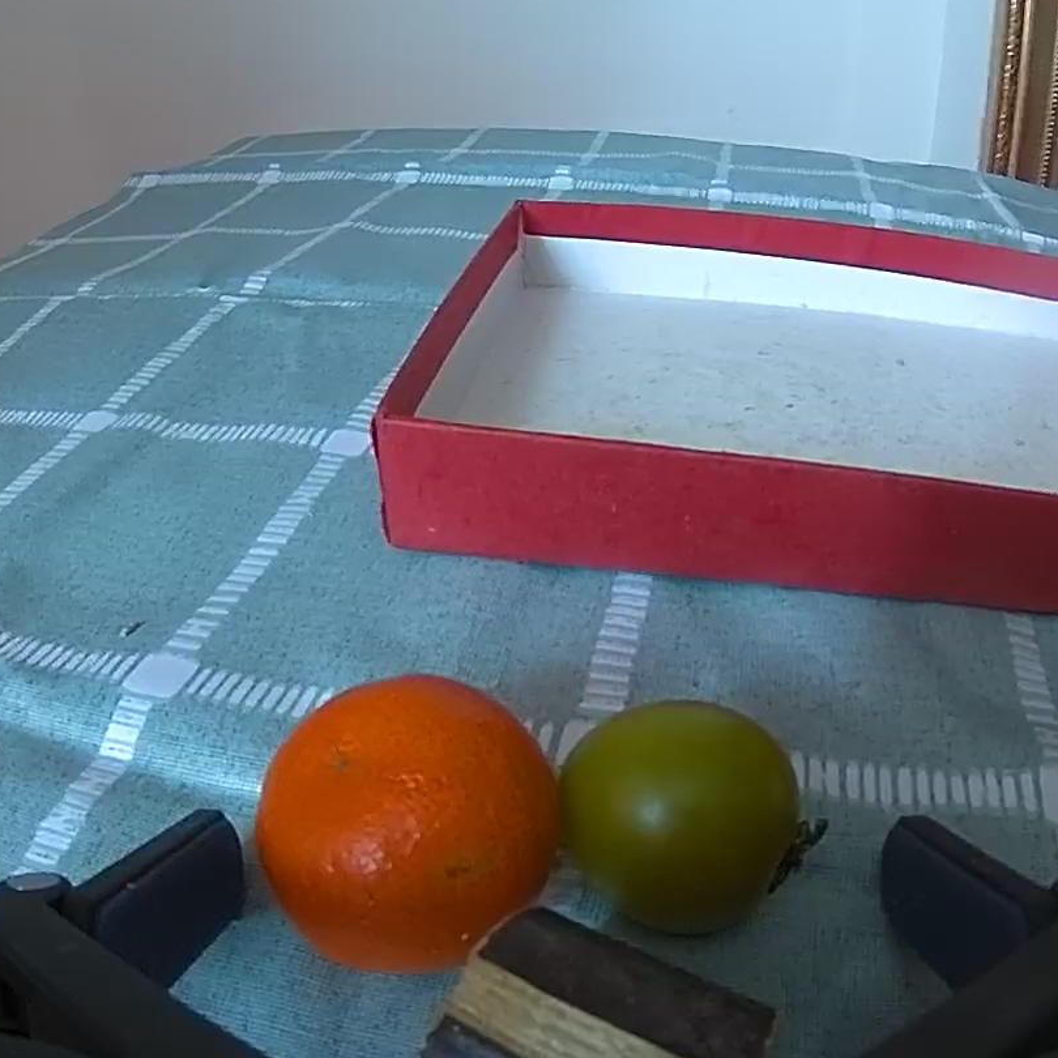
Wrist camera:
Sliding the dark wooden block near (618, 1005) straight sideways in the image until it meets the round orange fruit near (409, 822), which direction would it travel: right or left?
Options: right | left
left
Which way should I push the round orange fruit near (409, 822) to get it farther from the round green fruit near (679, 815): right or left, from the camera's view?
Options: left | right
left
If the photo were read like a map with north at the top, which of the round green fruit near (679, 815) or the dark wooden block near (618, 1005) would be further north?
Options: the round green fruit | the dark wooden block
the round green fruit
